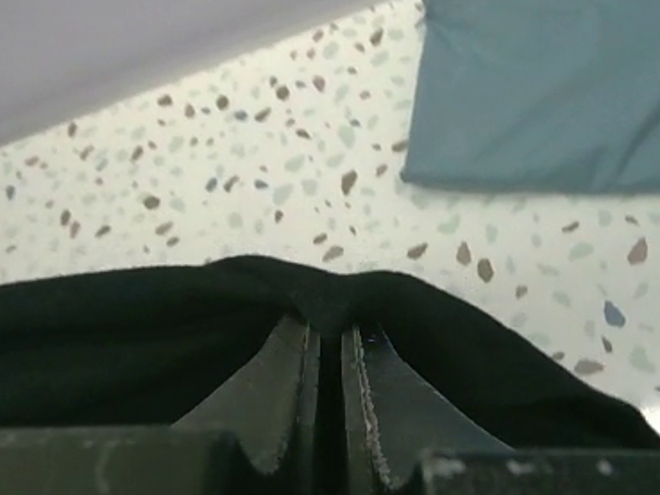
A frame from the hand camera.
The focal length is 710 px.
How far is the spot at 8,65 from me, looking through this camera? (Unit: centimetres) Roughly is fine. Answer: 78 cm
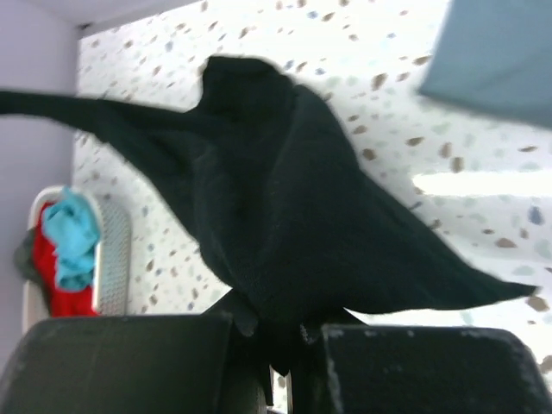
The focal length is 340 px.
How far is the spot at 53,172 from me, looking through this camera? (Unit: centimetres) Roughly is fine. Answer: 79 cm
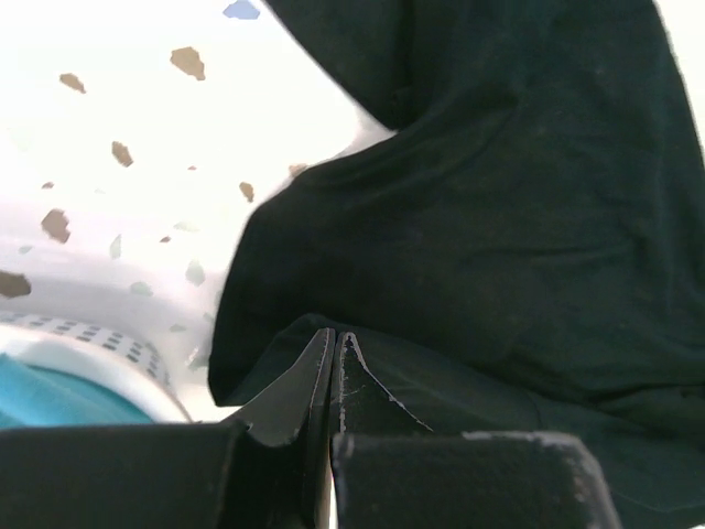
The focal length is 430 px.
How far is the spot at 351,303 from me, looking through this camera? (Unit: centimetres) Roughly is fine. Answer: 27 cm
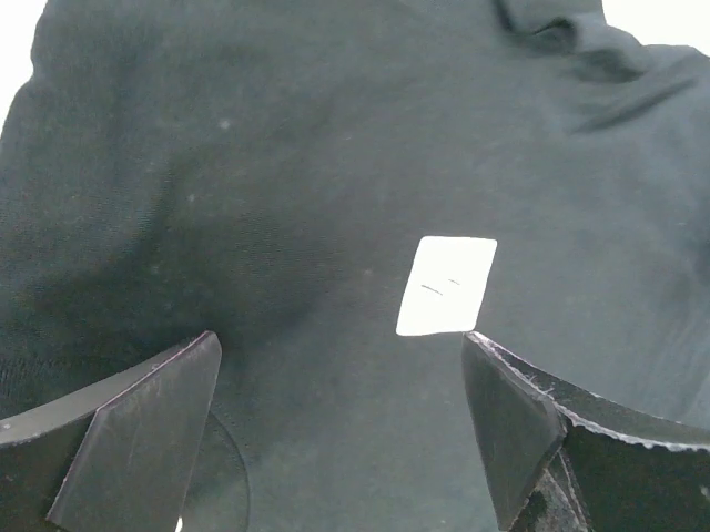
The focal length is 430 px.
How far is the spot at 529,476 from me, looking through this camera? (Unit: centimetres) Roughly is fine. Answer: 9 cm
